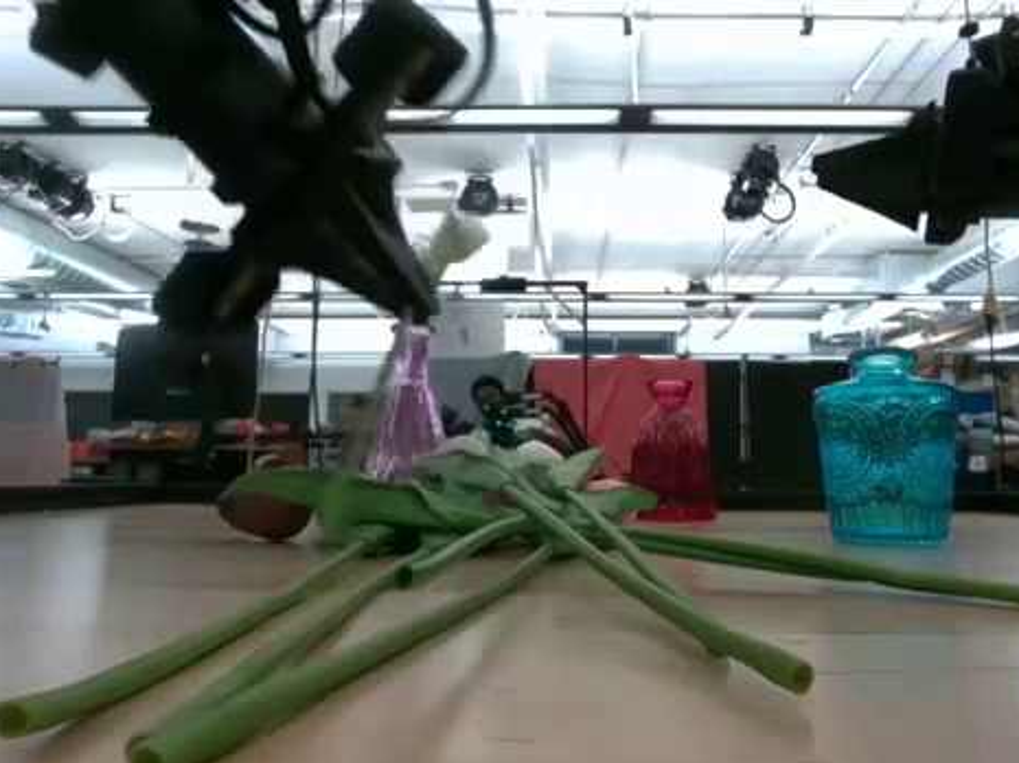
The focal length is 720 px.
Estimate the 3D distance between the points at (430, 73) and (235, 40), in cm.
8.5
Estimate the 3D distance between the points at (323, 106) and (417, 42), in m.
0.091
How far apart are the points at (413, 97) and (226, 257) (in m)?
0.119
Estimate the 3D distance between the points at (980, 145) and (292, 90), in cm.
34.4
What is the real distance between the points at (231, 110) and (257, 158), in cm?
2.3
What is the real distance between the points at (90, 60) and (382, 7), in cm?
16.9
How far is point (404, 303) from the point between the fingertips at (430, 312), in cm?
1.4
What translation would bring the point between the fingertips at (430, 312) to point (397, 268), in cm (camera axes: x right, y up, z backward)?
-1.2, 1.8, 1.6
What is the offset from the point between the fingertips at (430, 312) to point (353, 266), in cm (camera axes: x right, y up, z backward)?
-3.2, 1.9, 1.6
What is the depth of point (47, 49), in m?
0.321
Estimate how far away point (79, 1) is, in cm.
30.9
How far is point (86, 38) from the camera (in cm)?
32.5
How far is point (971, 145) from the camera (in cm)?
37.5
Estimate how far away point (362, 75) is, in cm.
28.7
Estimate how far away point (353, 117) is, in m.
0.319
